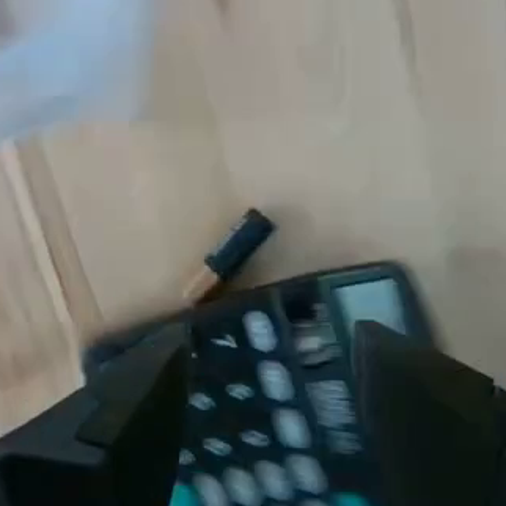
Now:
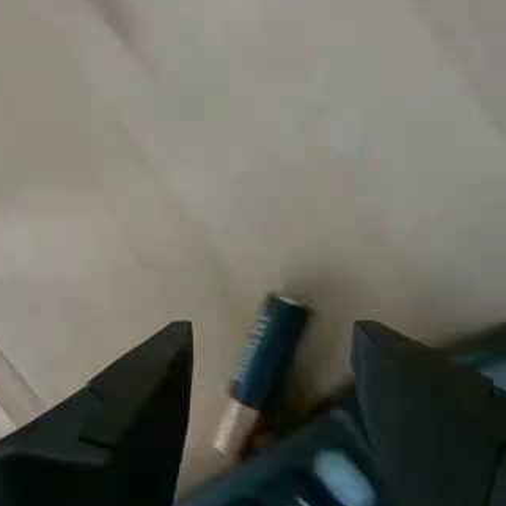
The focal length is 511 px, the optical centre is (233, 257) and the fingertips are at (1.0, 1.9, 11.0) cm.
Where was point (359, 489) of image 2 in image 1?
[267, 337]
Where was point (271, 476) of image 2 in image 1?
[214, 320]
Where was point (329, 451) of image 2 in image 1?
[257, 312]
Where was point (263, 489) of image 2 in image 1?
[206, 324]
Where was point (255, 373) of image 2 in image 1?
[226, 251]
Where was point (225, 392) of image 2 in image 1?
[202, 260]
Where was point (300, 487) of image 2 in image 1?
[230, 329]
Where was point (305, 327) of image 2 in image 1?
[269, 235]
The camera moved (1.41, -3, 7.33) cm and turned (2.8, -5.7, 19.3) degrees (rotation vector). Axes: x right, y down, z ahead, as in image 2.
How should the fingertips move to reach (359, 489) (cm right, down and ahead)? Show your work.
Match in image 1: (267, 337)
Lens distortion: small
Corrected for the turn = (267, 337) rotated by (-2.8, 5.7, -19.3) degrees = (348, 339)
Shift in y = 339 − 489 = -150 px
Pixels from centre = 339 − 257 = 82 px
Depth = (focal length × move down − pixels from centre × move ahead) ÷ shift = (511 × (-3) − 82 × 7.33) ÷ (-150) = (-1533 − 601.06) ÷ (-150) = -2134.06 ÷ (-150) = 14.2 cm
Right of the camera = (x − centre x) × depth ÷ focal length = (359 − 233) × 14.2 ÷ 511 = 3.5 cm
Down from the camera = (y − centre y) × depth ÷ focal length = (489 − 257) × 14.2 ÷ 511 = 6.4 cm
Offset = (right, down, depth) − fingertips = (3.5, 6.4, 14.2) − (1.0, 1.9, 11.0) = (2.5, 4.5, 3.2) cm
Would closing now pinch that exact spot? no
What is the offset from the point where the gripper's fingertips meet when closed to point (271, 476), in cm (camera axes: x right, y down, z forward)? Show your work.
Match in image 1: (214, 320)
Lens distortion: small
Corrected for the turn = (214, 320) rotated by (-2.8, 5.7, -19.3) degrees = (290, 340)
Shift in y = 340 − 476 = -136 px
Pixels from centre = 340 − 257 = 83 px
Depth = (focal length × move down − pixels from centre × move ahead) ÷ shift = (511 × (-3) − 83 × 7.33) ÷ (-136) = (-1533 − 608.39) ÷ (-136) = -2141.39 ÷ (-136) = 15.7 cm
Right of the camera = (x − centre x) × depth ÷ focal length = (271 − 233) × 15.7 ÷ 511 = 1.2 cm
Down from the camera = (y − centre y) × depth ÷ focal length = (476 − 257) × 15.7 ÷ 511 = 6.7 cm
Offset = (right, down, depth) − fingertips = (1.2, 6.7, 15.7) − (1.0, 1.9, 11.0) = (0.2, 4.8, 4.7) cm
Would closing now pinch that exact spot? no
